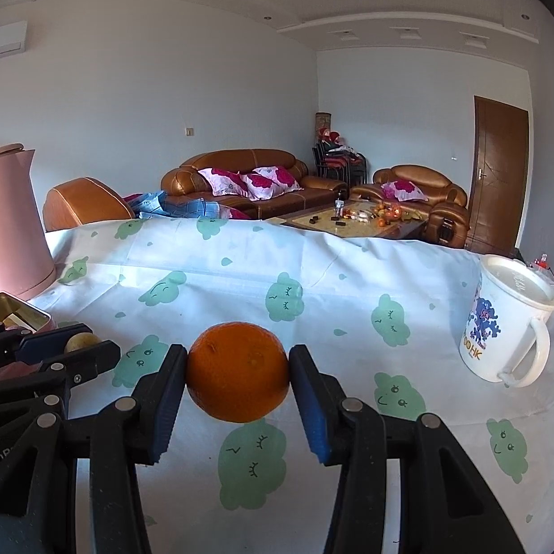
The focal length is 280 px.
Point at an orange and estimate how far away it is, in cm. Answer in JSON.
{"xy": [236, 368], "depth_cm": 10.3}
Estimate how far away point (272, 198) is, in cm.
256.4
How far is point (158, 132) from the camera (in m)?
2.39
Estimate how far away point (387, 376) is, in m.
0.20
